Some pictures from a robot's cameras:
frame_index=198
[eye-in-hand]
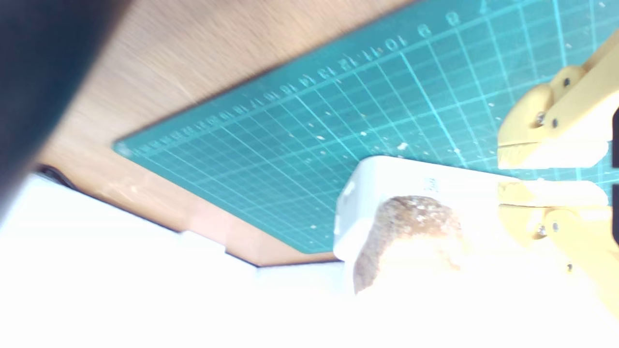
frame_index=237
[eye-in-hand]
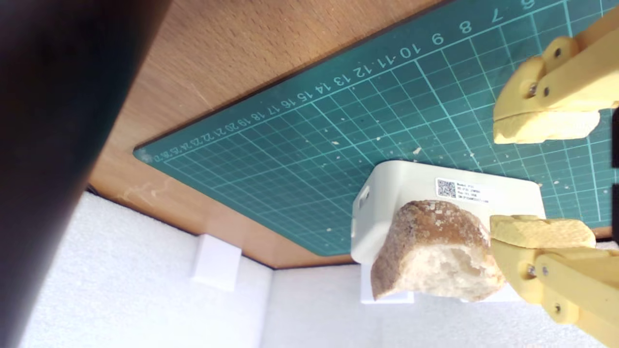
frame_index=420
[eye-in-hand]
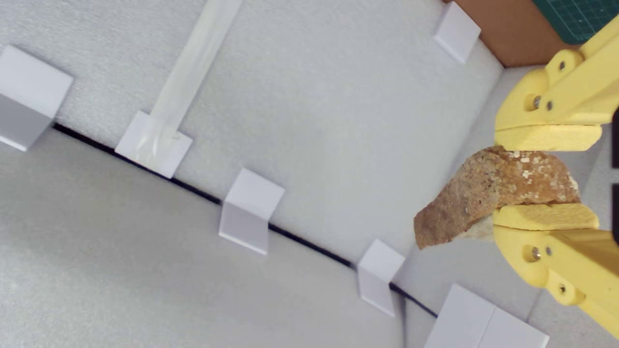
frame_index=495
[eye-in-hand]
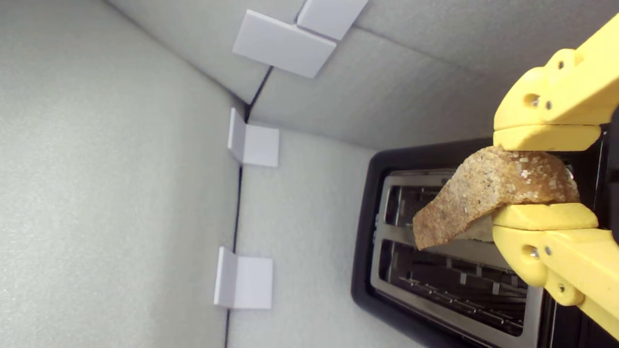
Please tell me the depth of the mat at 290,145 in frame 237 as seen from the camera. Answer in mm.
Close to 280 millimetres.
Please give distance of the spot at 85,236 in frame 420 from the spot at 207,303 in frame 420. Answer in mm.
I get 140 millimetres.
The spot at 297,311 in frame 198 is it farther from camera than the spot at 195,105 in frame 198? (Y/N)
Y
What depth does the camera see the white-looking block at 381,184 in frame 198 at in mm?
Looks like 264 millimetres.
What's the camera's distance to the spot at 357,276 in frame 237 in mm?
Its depth is about 510 millimetres.
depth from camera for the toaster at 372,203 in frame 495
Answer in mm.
Roughly 525 millimetres.
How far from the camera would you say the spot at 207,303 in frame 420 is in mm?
Its depth is about 379 millimetres.
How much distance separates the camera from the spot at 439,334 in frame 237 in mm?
The spot at 439,334 in frame 237 sits about 419 millimetres away.
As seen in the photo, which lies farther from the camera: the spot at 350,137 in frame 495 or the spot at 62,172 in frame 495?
The spot at 350,137 in frame 495 sits farther back.
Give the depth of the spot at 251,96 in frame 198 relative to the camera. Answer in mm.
The depth is 233 millimetres.
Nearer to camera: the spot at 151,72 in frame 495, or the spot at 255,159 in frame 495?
The spot at 151,72 in frame 495 is in front.
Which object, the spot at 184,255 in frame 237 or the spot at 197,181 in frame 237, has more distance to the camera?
The spot at 184,255 in frame 237.
